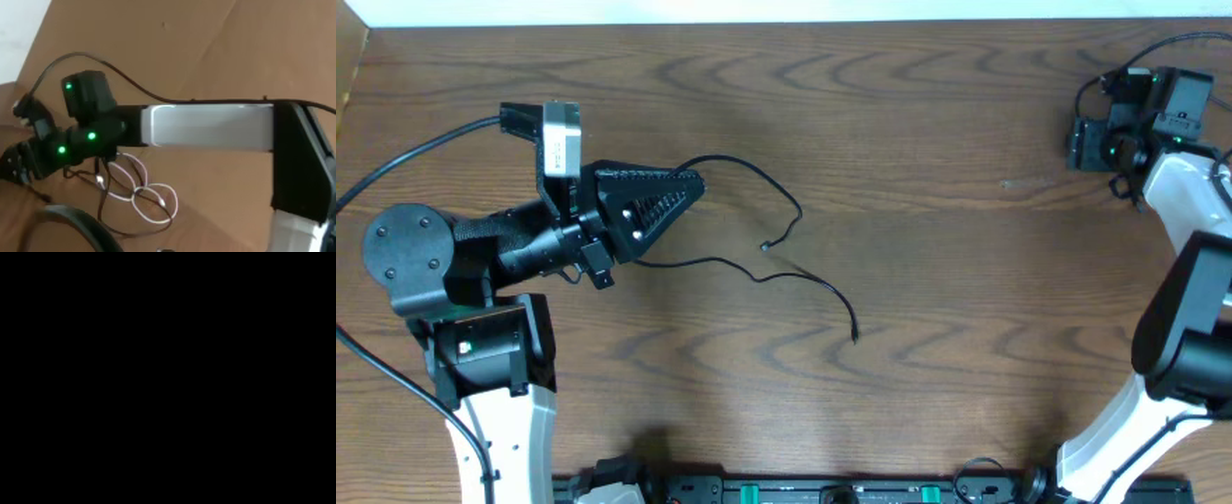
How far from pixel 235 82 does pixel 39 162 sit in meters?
0.536

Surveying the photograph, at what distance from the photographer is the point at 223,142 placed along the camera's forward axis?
0.508 m

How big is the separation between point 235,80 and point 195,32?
5.82 inches

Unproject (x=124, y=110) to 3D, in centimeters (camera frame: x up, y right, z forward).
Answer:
(2.1, -6.1, 56.8)

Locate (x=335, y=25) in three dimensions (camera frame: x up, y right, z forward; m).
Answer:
(0.216, 0.359, 0.913)

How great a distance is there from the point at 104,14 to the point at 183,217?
1.806 ft

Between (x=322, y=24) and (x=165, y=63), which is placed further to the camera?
(x=165, y=63)

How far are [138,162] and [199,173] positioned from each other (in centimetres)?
16.7

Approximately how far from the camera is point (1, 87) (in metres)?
1.088

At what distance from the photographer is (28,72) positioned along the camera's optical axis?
1.130 meters

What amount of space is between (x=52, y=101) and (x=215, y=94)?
17.63 inches

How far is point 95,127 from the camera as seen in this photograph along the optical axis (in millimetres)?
576

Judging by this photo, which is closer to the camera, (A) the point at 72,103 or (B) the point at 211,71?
(A) the point at 72,103

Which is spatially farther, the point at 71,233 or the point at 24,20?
the point at 24,20

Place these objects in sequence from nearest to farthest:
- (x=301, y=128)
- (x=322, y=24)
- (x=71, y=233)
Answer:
1. (x=301, y=128)
2. (x=71, y=233)
3. (x=322, y=24)

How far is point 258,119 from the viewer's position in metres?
0.483

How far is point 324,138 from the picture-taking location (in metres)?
0.476

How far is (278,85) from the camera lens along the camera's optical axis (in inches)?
38.40

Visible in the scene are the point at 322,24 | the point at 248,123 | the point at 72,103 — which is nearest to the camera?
the point at 248,123

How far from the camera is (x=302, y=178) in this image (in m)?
0.455

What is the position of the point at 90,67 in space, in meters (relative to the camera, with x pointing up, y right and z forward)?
(0.154, -0.206, 1.079)

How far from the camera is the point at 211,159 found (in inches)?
42.10

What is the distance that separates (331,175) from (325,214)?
4.3 centimetres
